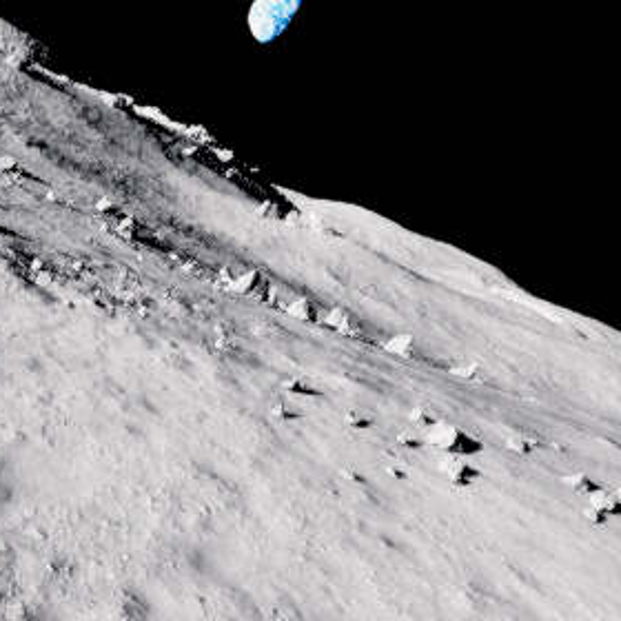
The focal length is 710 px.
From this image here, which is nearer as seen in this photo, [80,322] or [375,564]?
[375,564]

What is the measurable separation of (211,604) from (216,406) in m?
5.60

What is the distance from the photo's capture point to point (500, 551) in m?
11.2

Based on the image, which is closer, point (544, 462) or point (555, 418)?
point (544, 462)

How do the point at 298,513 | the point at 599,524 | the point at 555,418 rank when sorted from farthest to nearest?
the point at 555,418, the point at 599,524, the point at 298,513

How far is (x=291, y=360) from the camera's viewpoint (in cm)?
1808

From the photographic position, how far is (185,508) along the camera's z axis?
365 inches

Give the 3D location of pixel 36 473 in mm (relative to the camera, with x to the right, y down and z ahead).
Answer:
(-3529, 2093, 8785)

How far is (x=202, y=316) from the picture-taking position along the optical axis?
2005 centimetres

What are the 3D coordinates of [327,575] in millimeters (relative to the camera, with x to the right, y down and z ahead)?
(166, 3316, 8989)

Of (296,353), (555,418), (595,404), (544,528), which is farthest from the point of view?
(595,404)

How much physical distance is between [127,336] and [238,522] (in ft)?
23.4

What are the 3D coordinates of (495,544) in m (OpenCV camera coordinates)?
(2.78, 3.60, 11.34)

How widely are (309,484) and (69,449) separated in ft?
12.3

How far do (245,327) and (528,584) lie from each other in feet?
38.1

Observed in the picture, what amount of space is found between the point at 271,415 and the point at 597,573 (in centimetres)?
588

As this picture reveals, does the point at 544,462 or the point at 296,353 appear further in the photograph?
the point at 296,353

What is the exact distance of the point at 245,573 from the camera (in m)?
8.42

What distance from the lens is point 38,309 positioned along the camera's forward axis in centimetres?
1504

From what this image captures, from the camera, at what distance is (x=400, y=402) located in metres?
17.0

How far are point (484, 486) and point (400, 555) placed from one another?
12.9 feet

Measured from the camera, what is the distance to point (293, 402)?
1476cm

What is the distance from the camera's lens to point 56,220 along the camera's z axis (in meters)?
34.0
